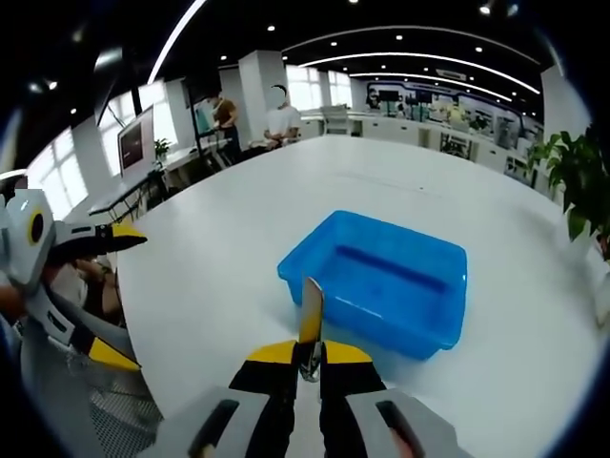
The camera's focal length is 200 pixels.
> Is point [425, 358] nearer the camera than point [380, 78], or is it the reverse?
Point [425, 358].
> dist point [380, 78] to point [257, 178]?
6.354 metres.
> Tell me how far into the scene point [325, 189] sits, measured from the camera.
0.448 metres.
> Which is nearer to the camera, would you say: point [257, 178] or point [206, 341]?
Point [206, 341].
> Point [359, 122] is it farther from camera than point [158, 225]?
Yes.
